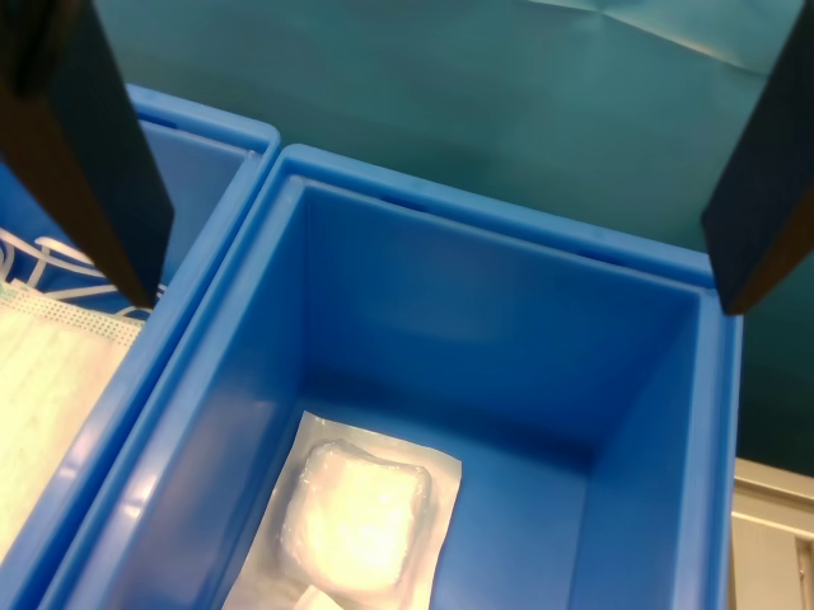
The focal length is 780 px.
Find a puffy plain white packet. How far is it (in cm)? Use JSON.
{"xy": [267, 583], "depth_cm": 29.0}
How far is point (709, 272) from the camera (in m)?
0.241
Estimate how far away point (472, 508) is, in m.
0.320
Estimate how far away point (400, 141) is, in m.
0.441
